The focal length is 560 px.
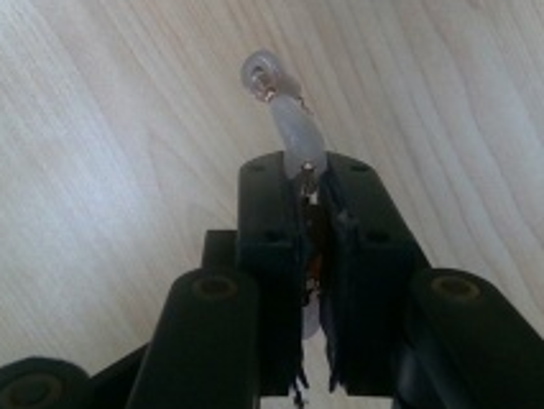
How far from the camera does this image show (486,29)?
8.21 inches

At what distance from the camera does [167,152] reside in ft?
0.685

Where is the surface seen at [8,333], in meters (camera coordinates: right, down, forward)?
(-0.106, 0.052, 0.220)

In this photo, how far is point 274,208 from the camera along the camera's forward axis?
3.56 inches

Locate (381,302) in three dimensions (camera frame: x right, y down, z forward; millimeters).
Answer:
(16, 14, 83)

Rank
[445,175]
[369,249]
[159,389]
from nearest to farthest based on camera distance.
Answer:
[159,389] < [369,249] < [445,175]

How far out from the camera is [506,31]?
0.209 metres

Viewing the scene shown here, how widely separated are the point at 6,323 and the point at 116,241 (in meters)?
0.056

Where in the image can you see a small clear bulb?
(269, 75)

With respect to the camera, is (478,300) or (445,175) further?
(445,175)

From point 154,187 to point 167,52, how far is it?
0.051 metres

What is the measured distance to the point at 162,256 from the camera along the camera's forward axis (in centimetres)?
21.9

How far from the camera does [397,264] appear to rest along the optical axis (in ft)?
0.266

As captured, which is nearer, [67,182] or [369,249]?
[369,249]

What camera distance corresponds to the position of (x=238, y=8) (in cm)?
19.9

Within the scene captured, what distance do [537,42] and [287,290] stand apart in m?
0.178

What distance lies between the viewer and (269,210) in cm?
8.9

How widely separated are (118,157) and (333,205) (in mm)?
134

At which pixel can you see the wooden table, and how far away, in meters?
(24, 34), 0.194 meters
